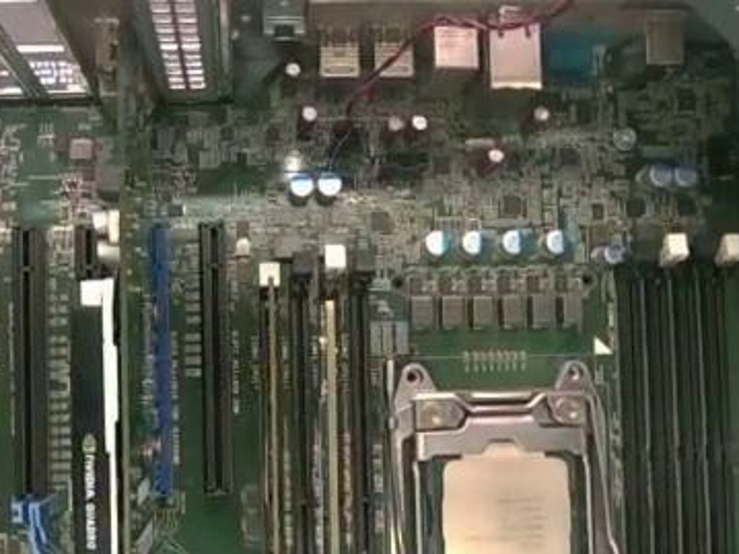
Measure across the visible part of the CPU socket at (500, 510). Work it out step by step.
Real size ~ 7.5 cm
Edge pixels: (390, 517), (608, 504)
Apparent size = sqrt((608 - 390)**2 + (517 - 504)**2) = 218 px
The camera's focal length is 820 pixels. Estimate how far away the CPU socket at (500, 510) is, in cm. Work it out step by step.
Depth = focal length * real size / apparent size = 820 * 7.5 / 218 = 28.2 cm
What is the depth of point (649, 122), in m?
0.29
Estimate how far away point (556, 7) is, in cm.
25.5
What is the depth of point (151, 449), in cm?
24.0
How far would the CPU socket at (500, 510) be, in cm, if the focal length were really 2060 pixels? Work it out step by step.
Depth = focal length * real size / apparent size = 2060 * 7.5 / 218 = 70.9 cm
